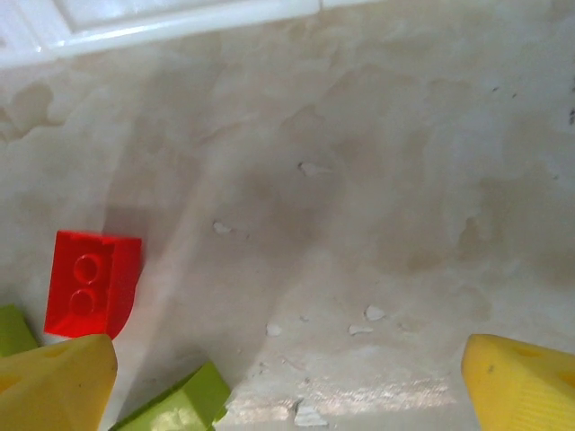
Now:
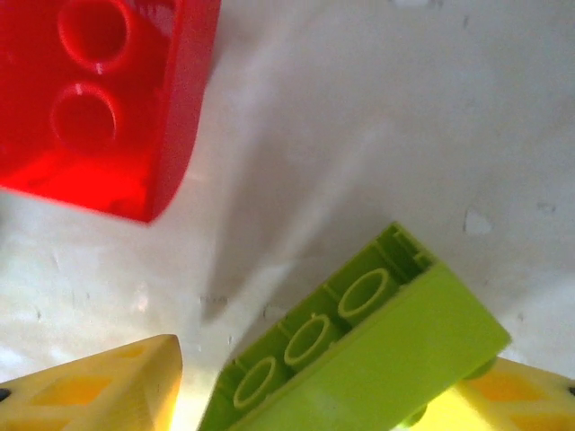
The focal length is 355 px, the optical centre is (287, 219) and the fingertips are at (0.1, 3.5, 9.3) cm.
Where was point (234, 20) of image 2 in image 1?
[153, 243]
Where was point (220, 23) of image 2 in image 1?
[146, 246]
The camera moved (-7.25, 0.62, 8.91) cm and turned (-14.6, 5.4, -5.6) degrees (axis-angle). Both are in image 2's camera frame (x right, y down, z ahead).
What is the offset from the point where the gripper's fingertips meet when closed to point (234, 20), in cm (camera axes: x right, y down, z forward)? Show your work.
In image 1: (153, 243)
Lens distortion: small
Corrected for the turn = (153, 243) rotated by (14.6, -5.4, 5.6) degrees = (113, 135)
Parallax in x = 113 - 234 = -121 px
Pixels from centre = 113 - 287 = -174 px
Depth = (focal length × move right - pixels from centre × move ahead) / parallax = (355 × (-7.25) - (-174) × 8.91) / (-121) = (-2573.75 - (-1550.34)) / (-121) = -1023.41 / (-121) = 8.5 cm
Right of the camera = (x - centre x) × depth / focal length = (234 - 287) × 8.5 / 355 = -1.3 cm
Down from the camera = (y - centre y) × depth / focal length = (20 - 219) × 8.5 / 355 = -4.8 cm
Offset = (right, down, depth) - fingertips = (-1.3, -4.8, 8.5) - (0.1, 3.5, 9.3) = (-1.4, -8.3, -0.8) cm
Between the fingers? no
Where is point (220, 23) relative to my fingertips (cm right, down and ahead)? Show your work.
In image 1: (146, 246)
Lens distortion: small
Corrected for the turn = (146, 246) rotated by (14.6, -5.4, 5.6) degrees = (105, 137)
Parallax in x = 105 - 220 = -115 px
Pixels from centre = 105 - 287 = -182 px
Depth = (focal length × move right - pixels from centre × move ahead) / parallax = (355 × (-7.25) - (-182) × 8.91) / (-115) = (-2573.75 - (-1621.62)) / (-115) = -952.13 / (-115) = 8.3 cm
Right of the camera = (x - centre x) × depth / focal length = (220 - 287) × 8.3 / 355 = -1.6 cm
Down from the camera = (y - centre y) × depth / focal length = (23 - 219) × 8.3 / 355 = -4.6 cm
Offset = (right, down, depth) - fingertips = (-1.6, -4.6, 8.3) - (0.1, 3.5, 9.3) = (-1.7, -8.1, -1.0) cm
Between the fingers? no
